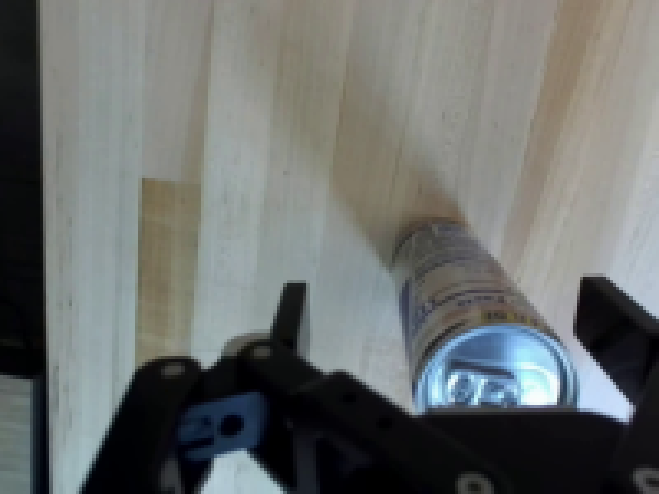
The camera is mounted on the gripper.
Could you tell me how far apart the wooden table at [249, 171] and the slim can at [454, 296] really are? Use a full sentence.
The vector from the wooden table at [249, 171] to the slim can at [454, 296] has a length of 14.2 cm.
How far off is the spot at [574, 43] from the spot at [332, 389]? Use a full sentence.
The 3D distance between the spot at [332, 389] and the spot at [574, 43] comes to 23.5 cm.
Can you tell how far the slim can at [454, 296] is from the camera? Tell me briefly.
The slim can at [454, 296] sits 18.3 cm from the camera.
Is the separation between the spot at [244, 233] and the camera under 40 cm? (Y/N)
Y
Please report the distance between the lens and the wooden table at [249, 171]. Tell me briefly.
The wooden table at [249, 171] sits 27.6 cm from the camera.
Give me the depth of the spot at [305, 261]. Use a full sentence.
Measured from the camera, the spot at [305, 261] is 28.9 cm away.
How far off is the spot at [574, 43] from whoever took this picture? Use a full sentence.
The spot at [574, 43] has a depth from the camera of 24.6 cm.
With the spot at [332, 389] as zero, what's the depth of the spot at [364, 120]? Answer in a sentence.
The depth of the spot at [364, 120] minus the depth of the spot at [332, 389] comes out to 17.1 cm.
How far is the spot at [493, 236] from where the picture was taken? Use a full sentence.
The distance from the camera to the spot at [493, 236] is 27.8 cm.
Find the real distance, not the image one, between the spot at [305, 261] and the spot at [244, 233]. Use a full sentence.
The segment joining the spot at [305, 261] and the spot at [244, 233] has a length of 3.8 cm.
